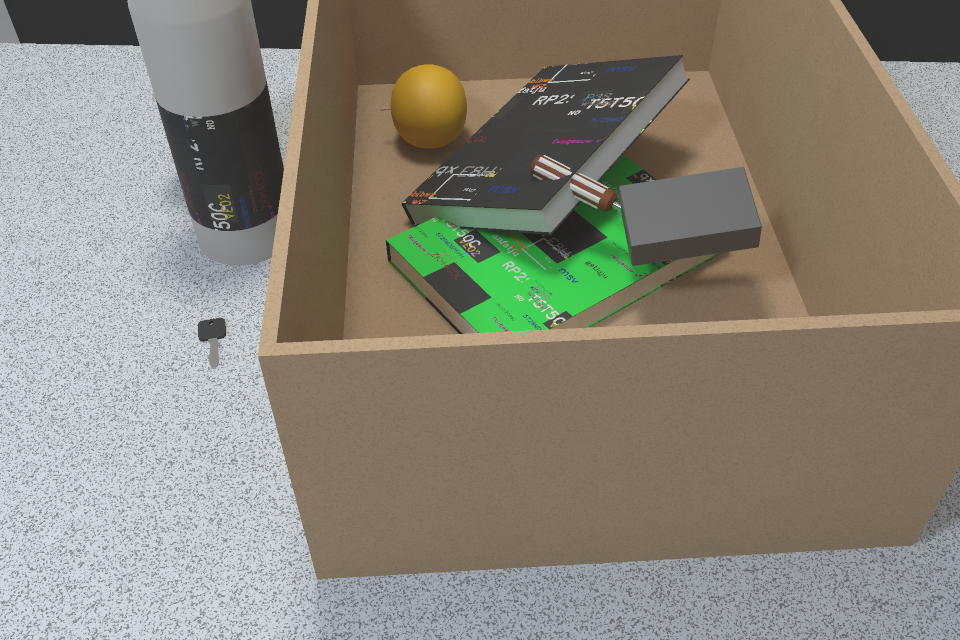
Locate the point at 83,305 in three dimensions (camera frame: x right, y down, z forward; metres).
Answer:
(-0.337, -0.012, 0.822)

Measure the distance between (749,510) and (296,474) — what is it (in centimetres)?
28.2

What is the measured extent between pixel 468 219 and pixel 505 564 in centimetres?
31.4

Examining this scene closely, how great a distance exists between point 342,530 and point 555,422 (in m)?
0.16

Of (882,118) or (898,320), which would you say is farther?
(882,118)

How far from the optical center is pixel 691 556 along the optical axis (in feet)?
2.12

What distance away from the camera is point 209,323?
0.80 m

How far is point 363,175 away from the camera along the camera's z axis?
3.075 feet

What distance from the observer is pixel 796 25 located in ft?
2.60

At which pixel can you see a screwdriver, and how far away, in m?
[577,183], 0.784 m

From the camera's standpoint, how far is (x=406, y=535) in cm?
60.7

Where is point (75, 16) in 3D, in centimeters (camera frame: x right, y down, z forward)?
(-54.6, -41.0, 130.5)

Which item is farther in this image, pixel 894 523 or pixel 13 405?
pixel 13 405

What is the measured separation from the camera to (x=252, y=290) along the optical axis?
0.83 meters

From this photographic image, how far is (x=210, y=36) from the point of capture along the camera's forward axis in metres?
0.70

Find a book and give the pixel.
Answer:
(555, 127)

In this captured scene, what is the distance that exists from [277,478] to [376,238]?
26.3 centimetres

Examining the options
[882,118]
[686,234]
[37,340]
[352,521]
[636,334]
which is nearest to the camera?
[636,334]

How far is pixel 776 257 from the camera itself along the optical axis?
2.781 feet
